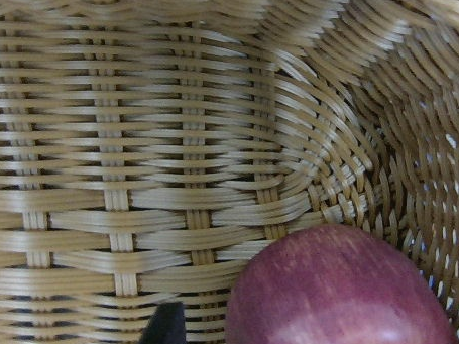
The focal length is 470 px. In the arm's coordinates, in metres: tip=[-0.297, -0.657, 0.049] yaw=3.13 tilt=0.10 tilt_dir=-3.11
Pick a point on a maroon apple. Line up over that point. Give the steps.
Maroon apple: pixel (343, 313)
Going straight down, the gripper lands at: (324, 310)
Error right in the image ~ 0.003 m
Error up in the image ~ 0.009 m
Image right, in the arm's axes = (cos(yaw), sin(yaw)) = (cos(3.13), sin(3.13)) = (-1.000, 0.012)
Image up, in the arm's axes = (-sin(yaw), cos(yaw)) = (-0.012, -1.000)
Move = error right * image right + error up * image up = 0.003 * (-1.000, 0.012) + 0.009 * (-0.012, -1.000) = (-0.003, -0.009) m
New position = tip + move = (-0.297, -0.657) + (-0.003, -0.009) = (-0.300, -0.666) m
Length of the move = sqrt((-0.003)**2 + (-0.009)**2) = 0.009 m
Lined up already (within 0.02 m)? 0.009 < 0.02, so yes
